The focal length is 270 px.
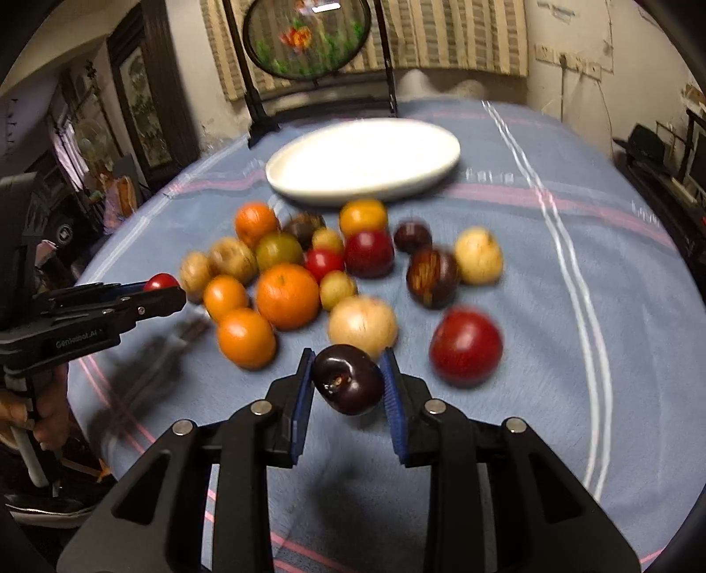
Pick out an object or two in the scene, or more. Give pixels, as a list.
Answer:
- white plate (283,176)

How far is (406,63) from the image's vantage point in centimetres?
82.1

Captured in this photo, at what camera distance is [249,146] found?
0.55 meters

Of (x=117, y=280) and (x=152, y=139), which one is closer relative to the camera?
(x=117, y=280)

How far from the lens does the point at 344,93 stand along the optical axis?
1.03 meters

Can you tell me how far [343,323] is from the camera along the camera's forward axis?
153 millimetres

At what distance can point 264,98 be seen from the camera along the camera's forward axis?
53.1 centimetres

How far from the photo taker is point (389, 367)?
4.12 inches

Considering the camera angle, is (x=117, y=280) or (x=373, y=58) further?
(x=373, y=58)

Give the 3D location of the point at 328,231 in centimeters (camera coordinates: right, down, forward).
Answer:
(-1.7, -4.7, 22.3)

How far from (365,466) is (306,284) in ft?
0.38

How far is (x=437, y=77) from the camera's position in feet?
2.78

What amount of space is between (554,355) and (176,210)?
1.711ft

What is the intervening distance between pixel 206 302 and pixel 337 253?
0.11m

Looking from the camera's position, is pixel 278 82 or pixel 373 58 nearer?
pixel 373 58

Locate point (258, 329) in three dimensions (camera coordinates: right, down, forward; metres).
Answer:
(-0.056, 0.025, 0.159)

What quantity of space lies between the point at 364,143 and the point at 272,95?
1.140ft

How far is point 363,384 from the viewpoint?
0.10 m
